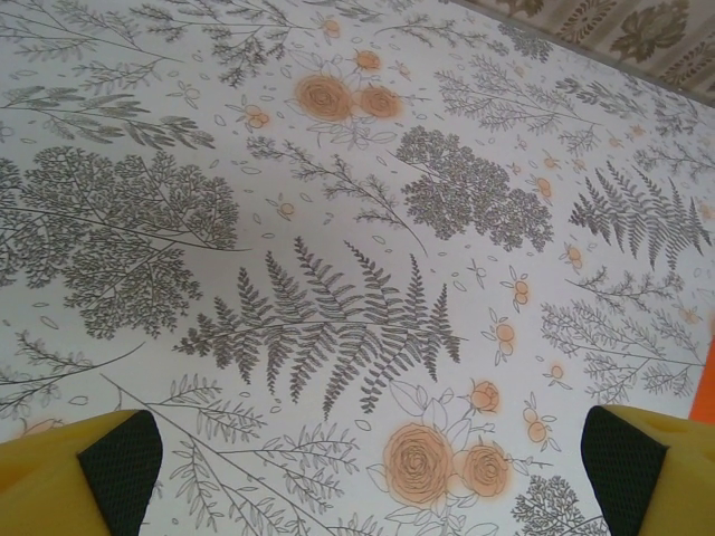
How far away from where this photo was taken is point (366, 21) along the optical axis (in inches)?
13.51

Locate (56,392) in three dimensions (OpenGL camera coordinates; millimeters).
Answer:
(-135, -55, -191)

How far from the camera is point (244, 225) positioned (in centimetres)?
24.8

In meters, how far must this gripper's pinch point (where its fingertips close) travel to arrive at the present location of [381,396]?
0.148

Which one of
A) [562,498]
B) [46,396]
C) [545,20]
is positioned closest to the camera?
[46,396]

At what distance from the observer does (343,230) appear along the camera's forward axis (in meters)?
0.267

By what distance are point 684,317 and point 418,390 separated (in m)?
0.239

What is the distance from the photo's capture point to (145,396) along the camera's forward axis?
20.1cm

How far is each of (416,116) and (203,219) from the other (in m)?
0.174

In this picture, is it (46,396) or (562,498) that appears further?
(562,498)

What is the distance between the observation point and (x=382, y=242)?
0.273 meters

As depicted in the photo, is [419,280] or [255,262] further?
[419,280]

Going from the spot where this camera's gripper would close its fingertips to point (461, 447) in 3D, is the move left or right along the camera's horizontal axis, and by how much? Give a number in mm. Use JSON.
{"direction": "right", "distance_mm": 54}

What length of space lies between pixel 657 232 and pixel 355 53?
0.288 meters

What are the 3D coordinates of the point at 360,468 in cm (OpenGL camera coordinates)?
(-0.1, -10.1, -22.0)

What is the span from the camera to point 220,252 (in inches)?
9.35

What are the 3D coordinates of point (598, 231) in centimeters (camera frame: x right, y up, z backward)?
(18.6, 2.9, -34.0)

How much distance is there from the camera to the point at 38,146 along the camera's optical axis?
227 mm

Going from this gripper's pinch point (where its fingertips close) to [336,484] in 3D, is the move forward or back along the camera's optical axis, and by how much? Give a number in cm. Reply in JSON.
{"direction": "forward", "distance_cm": 12.0}

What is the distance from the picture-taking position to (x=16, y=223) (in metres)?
0.210

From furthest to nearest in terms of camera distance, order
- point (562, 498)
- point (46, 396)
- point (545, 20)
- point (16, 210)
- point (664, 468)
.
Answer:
point (545, 20), point (562, 498), point (16, 210), point (46, 396), point (664, 468)

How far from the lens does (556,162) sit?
1.163 ft

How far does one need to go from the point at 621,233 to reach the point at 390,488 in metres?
0.272

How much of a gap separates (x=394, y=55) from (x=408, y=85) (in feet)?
0.096

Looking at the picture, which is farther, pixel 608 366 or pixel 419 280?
pixel 608 366

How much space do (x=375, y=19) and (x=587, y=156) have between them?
21.1cm

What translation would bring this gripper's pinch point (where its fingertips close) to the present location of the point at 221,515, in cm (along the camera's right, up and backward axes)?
(-6.4, -7.6, -10.0)
